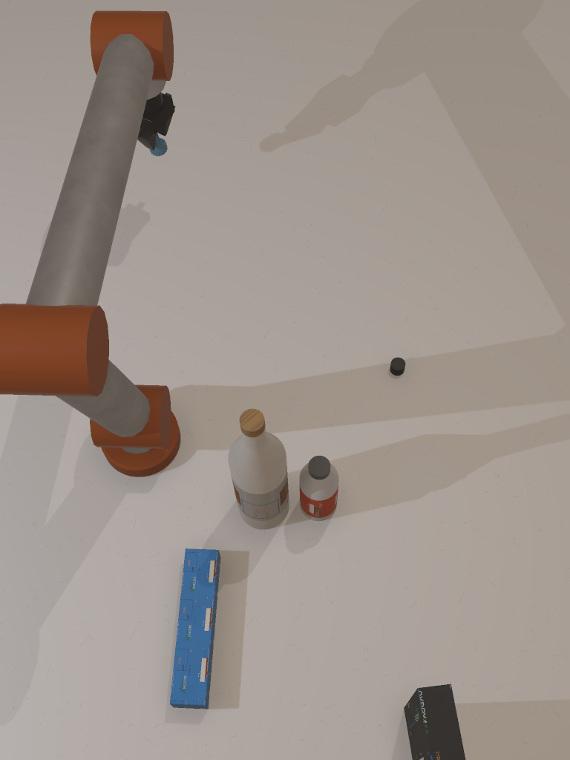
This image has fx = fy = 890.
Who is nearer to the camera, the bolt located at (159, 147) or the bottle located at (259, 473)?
The bottle
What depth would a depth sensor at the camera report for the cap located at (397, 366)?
1.4 metres
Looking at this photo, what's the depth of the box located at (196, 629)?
1.2 metres
